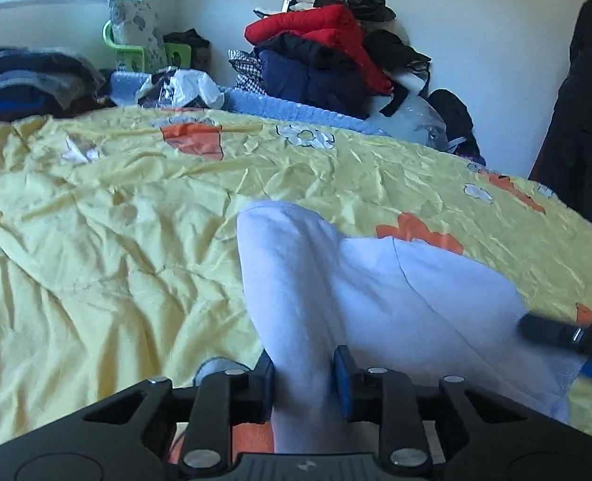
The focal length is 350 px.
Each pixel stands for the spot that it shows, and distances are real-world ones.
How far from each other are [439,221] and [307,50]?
116.7 cm

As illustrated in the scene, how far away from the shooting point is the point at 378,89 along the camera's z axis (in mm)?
1475

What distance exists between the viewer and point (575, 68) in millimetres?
865

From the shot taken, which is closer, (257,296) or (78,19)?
(257,296)

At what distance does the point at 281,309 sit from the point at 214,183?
0.208 m

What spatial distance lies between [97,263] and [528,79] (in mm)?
2163

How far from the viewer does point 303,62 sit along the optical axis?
1.296 meters

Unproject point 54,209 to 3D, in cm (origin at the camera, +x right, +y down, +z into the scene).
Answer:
(-19.8, -3.0, 23.9)

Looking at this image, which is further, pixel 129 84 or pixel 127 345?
pixel 129 84

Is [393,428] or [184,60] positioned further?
[184,60]

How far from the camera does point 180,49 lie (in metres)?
1.888

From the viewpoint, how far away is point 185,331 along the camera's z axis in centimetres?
17.9

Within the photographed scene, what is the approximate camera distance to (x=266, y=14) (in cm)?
155.5

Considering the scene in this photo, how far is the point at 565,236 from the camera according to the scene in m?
0.466

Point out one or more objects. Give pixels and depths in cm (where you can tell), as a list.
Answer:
- pale lilac garment (357, 287)
- yellow bedcover (75, 240): 21.4 cm
- red jacket (324, 34): 124.5 cm

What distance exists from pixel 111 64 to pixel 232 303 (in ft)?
6.764

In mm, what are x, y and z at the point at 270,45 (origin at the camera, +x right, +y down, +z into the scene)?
(-117, -858, 1376)

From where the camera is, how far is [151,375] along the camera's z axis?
0.150m
